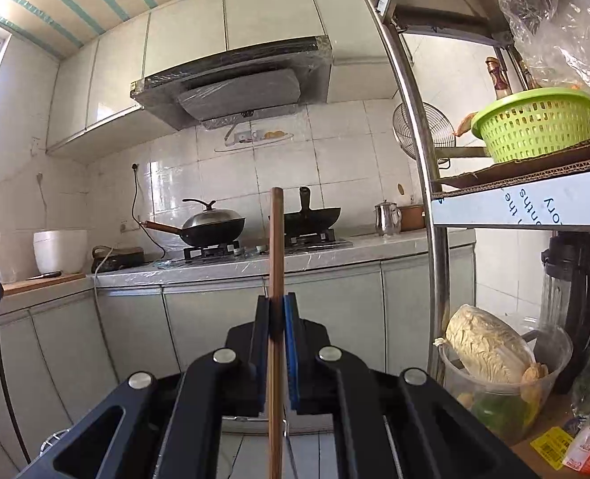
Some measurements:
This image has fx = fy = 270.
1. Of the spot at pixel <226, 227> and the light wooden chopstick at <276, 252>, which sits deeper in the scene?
spot at pixel <226, 227>
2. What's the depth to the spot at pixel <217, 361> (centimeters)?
7.8
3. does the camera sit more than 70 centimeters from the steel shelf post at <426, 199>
No
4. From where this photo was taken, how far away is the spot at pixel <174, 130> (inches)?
54.9
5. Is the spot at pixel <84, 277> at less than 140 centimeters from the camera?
Yes
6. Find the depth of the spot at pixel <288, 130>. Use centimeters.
141.8
